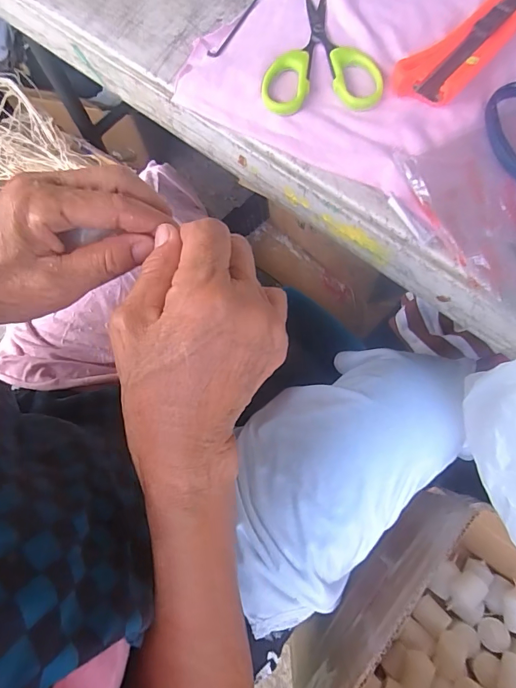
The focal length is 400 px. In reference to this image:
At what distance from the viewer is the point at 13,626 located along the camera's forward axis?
0.427ft

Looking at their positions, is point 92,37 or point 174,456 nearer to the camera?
point 174,456

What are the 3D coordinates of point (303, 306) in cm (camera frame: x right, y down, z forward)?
(6.8, -5.8, 60.5)

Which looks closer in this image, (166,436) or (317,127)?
(166,436)

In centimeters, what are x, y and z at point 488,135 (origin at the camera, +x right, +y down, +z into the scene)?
(14.4, -13.0, 24.6)

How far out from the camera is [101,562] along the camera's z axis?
0.578 feet

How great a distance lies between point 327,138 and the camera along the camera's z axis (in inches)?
9.90

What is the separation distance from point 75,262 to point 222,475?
12.9cm

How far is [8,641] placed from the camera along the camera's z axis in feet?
0.42

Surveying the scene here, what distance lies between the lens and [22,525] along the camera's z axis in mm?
152

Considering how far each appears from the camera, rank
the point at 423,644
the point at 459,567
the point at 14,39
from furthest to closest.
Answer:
the point at 14,39 → the point at 459,567 → the point at 423,644

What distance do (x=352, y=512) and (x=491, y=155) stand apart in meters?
0.26

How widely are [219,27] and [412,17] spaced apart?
14.0 cm

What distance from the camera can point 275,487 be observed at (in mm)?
335

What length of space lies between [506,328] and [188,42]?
294 millimetres

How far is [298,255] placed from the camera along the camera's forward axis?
804 mm

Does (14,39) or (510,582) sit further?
(14,39)

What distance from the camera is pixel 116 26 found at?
0.988 feet

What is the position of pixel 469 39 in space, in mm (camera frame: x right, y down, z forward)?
(135, -194, 248)

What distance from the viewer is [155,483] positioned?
0.18 metres

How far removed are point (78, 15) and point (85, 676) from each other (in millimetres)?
426

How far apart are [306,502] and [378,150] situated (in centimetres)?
25.7

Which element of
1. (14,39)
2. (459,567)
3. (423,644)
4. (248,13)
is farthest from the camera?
(14,39)
